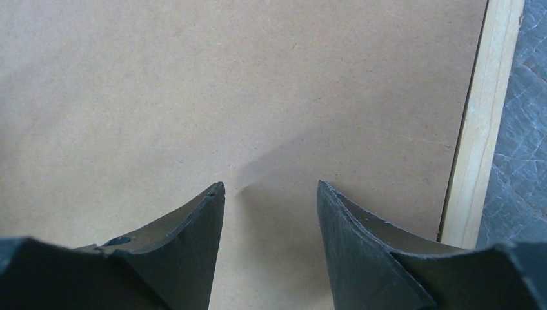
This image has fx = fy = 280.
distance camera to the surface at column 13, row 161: 20.0 centimeters
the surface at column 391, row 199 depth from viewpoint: 14.1 centimeters
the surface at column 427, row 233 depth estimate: 13.6 centimeters
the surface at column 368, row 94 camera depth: 14.5 centimeters
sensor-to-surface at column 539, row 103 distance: 12.7 centimeters
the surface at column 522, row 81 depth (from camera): 12.9 centimeters
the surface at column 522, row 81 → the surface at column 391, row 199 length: 8.1 centimeters
